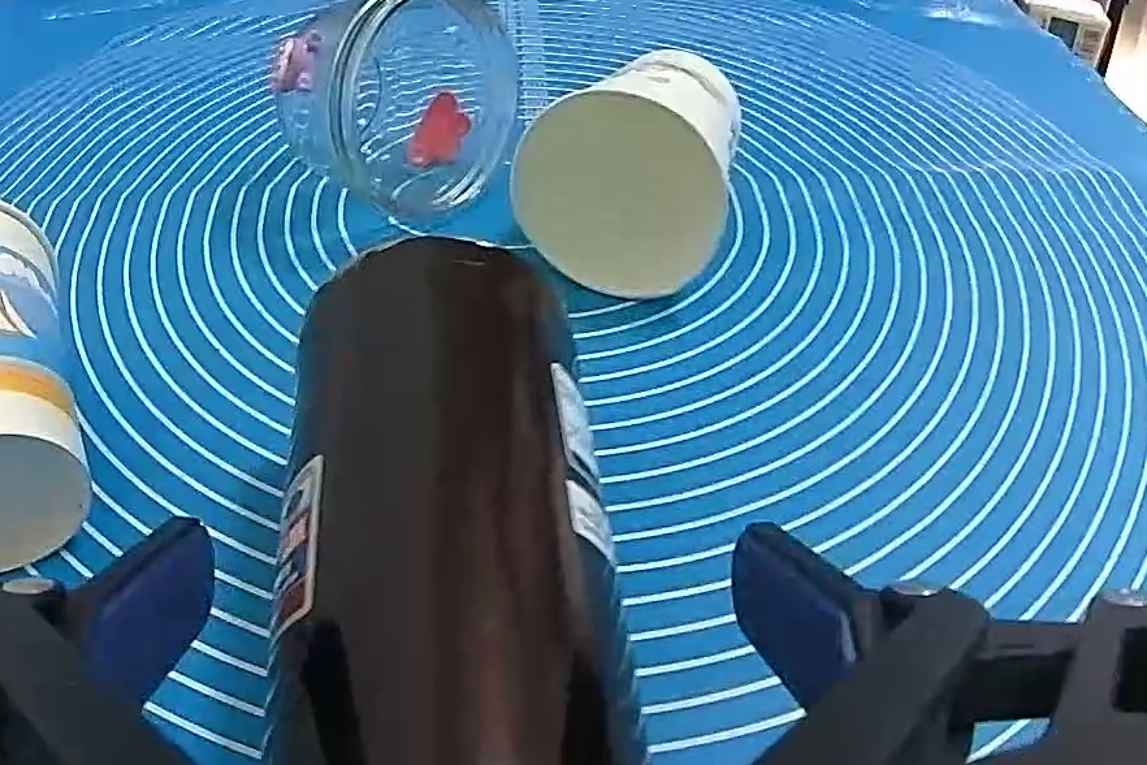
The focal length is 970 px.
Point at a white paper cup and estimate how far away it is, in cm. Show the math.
Pixel: (622, 167)
Endpoints: (518, 152), (727, 185)
Size in pixels = sqrt((727 - 518)^2 + (185 - 152)^2) = 212 px
Physical size: about 6.6 cm
Distance from the camera = focal length * physical size / size in pixels = 970 * 6.6 / 212 = 30.2 cm
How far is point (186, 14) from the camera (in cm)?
52.3
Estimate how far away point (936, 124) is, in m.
0.419
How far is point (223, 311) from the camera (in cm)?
30.9
